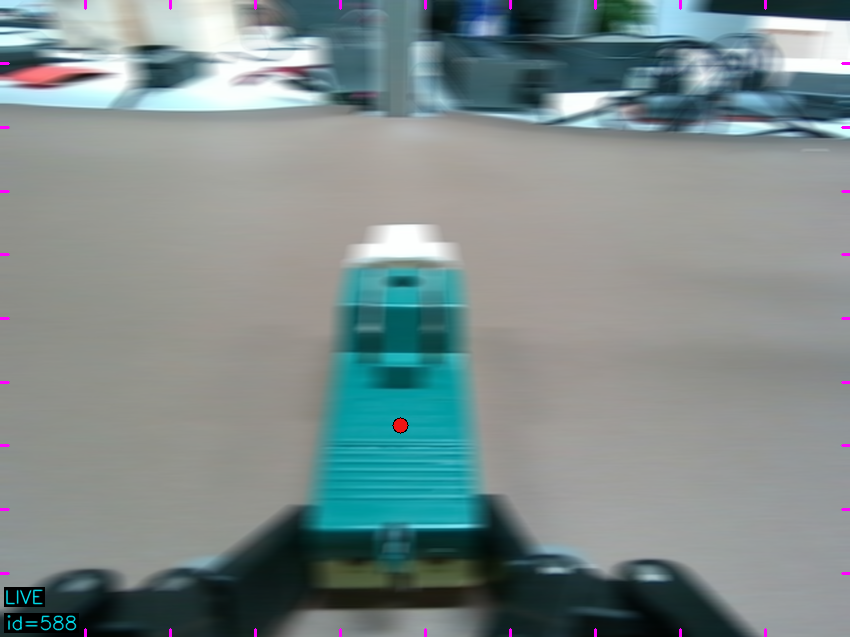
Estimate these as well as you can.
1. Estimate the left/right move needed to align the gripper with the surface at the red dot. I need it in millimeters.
Right 2 millimeters
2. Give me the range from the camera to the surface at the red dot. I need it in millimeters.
~152 millimeters
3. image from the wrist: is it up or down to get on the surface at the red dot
Up
